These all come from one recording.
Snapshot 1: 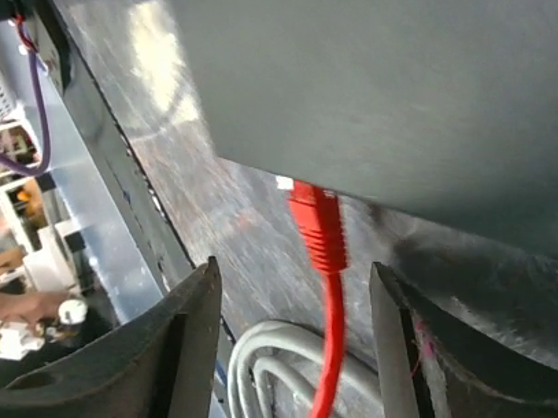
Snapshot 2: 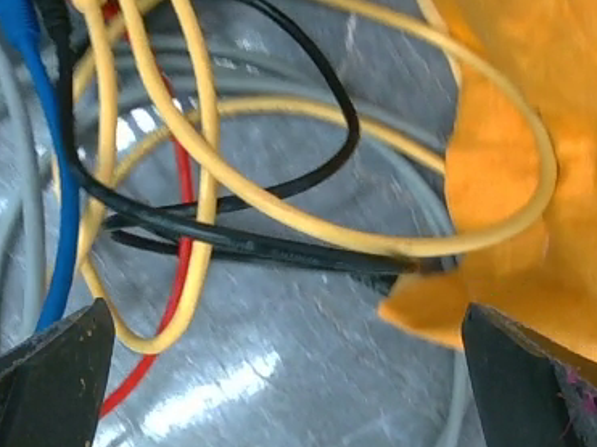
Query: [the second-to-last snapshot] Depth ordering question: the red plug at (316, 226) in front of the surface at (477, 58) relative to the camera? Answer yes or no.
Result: No
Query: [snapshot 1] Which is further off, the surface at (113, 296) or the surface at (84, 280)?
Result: surface at (84, 280)
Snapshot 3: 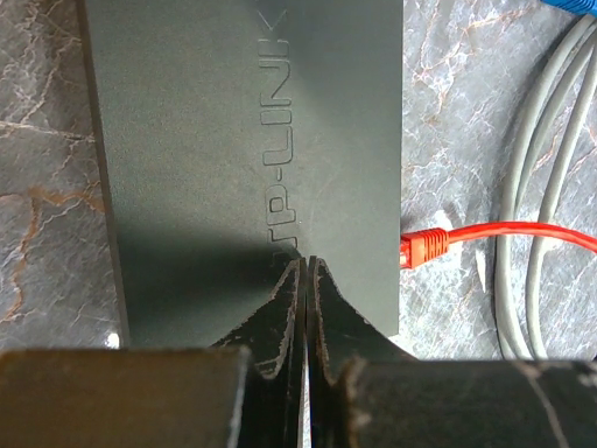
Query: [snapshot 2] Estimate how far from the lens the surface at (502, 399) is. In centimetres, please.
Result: 12.4
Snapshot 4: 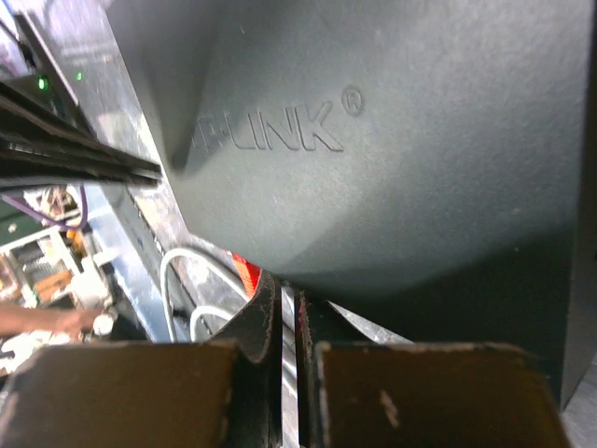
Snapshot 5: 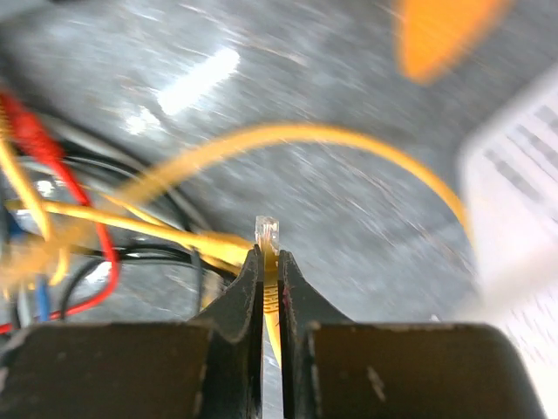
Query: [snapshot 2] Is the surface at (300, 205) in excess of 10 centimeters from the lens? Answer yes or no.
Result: Yes
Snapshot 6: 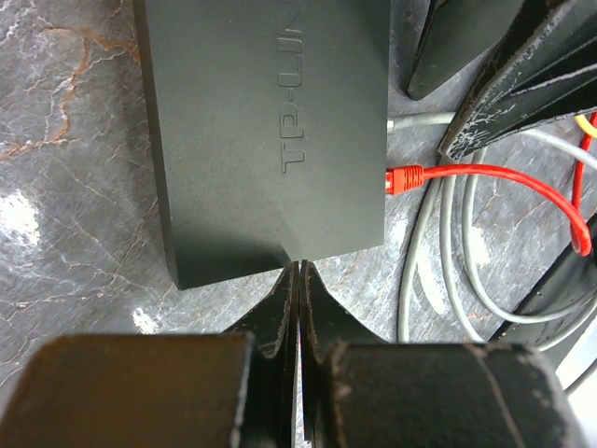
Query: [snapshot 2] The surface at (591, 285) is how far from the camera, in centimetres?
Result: 21.2
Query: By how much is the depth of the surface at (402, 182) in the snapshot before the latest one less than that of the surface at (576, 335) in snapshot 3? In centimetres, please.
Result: 10.7
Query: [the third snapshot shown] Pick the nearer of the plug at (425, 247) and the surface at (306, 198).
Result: surface at (306, 198)
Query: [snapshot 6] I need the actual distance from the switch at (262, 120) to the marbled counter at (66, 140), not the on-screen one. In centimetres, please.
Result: 7.0
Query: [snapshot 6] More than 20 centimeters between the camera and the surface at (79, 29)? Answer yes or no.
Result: No
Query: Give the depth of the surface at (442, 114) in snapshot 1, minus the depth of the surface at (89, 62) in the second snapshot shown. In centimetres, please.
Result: -20.4
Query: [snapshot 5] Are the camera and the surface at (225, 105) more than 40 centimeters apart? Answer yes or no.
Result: No
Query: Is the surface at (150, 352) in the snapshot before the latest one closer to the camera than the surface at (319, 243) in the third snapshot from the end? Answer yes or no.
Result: Yes
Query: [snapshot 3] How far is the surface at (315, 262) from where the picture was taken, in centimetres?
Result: 14.6
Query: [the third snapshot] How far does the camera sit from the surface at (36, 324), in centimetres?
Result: 14.4
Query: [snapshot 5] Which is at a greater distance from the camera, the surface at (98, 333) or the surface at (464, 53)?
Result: surface at (464, 53)
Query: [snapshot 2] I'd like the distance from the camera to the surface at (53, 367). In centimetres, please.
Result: 11.3
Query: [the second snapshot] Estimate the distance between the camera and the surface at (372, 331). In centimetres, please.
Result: 29.7
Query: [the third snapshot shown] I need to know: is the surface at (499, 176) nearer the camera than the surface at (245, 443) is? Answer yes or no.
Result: No
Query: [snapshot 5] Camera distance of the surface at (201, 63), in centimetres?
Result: 15.1
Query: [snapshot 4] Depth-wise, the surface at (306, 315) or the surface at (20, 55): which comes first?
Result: surface at (306, 315)
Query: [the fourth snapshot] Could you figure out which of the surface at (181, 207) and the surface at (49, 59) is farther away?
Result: surface at (49, 59)
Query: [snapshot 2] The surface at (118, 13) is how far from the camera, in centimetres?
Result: 25.9
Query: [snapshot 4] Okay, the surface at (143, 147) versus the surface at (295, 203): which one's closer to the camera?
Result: surface at (295, 203)
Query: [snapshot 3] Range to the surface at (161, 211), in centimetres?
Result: 13.0
